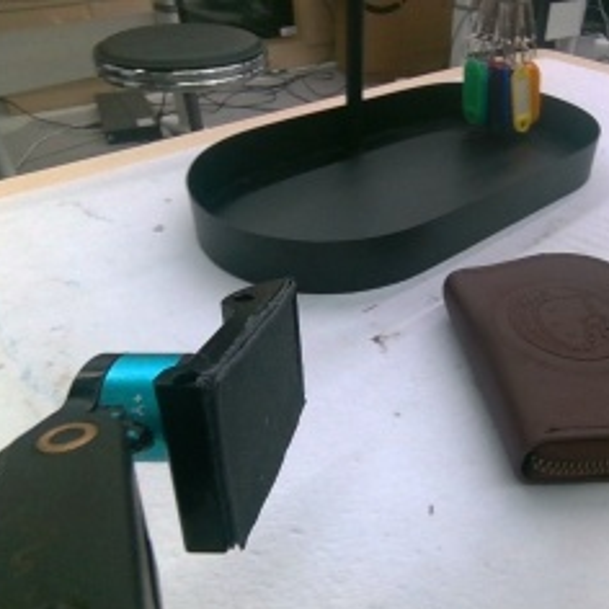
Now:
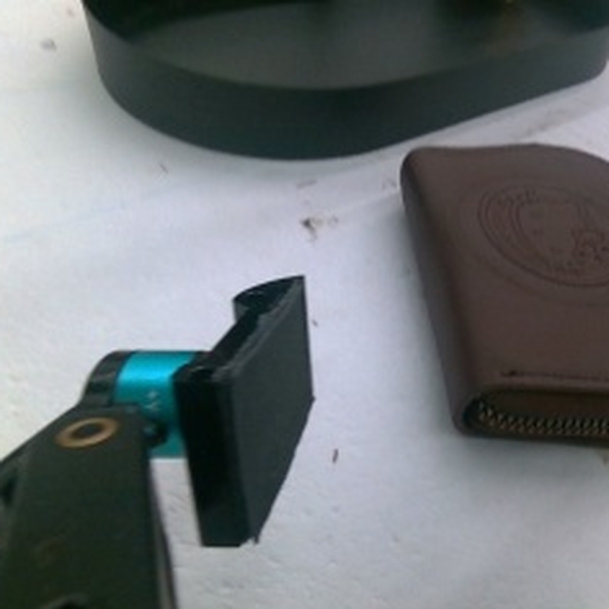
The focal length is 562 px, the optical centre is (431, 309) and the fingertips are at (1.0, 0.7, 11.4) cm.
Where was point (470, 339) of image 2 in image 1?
[518, 410]
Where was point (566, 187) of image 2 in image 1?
[571, 284]
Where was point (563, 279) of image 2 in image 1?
[580, 356]
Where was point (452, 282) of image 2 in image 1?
[498, 370]
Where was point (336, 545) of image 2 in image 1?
[444, 573]
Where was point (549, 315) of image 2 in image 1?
[573, 384]
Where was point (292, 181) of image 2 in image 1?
[359, 308]
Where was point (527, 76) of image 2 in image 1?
[529, 196]
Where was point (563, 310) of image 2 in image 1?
[584, 379]
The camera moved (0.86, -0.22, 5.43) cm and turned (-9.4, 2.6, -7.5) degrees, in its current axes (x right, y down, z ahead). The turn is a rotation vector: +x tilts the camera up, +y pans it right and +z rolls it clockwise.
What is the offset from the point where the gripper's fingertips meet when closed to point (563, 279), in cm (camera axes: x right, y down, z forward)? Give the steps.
Same point in image 1: (580, 356)
Lens distortion: small, but the point shifts too little to triangulate reliably
Estimated depth ≈ 15.7 cm
Right of the camera = (x - centre x) × depth / focal length = (563 - 431) × 15.7 / 562 = 3.7 cm
Down from the camera = (y - centre y) × depth / focal length = (279 - 309) × 15.7 / 562 = -0.8 cm
From the fingertips = (right, down, depth) - fingertips = (3.7, -0.8, 15.7) - (1.0, 0.7, 11.4) = (2.7, -1.5, 4.3) cm
Between the fingers? no
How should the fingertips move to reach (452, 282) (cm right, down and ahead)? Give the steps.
Same point in image 1: (498, 370)
Lens distortion: small
Without the rotation = (498, 370) rotated by (9.4, -2.6, 7.5) degrees = (470, 284)
Parallax in x = 470 - 452 = 18 px
Pixels from centre = 470 - 431 = 39 px
Depth = (focal length × move right - pixels from centre × move ahead) / parallax = (562 × 0.86 - 39 × 5.43) / 18 = (483.32 - 211.77) / 18 = 271.55 / 18 = 15.1 cm
Right of the camera = (x - centre x) × depth / focal length = (452 - 431) × 15.1 / 562 = 0.6 cm
Down from the camera = (y - centre y) × depth / focal length = (282 - 309) × 15.1 / 562 = -0.7 cm
From the fingertips = (right, down, depth) - fingertips = (0.6, -0.7, 15.1) - (1.0, 0.7, 11.4) = (-0.4, -1.4, 3.7) cm
Between the fingers? no
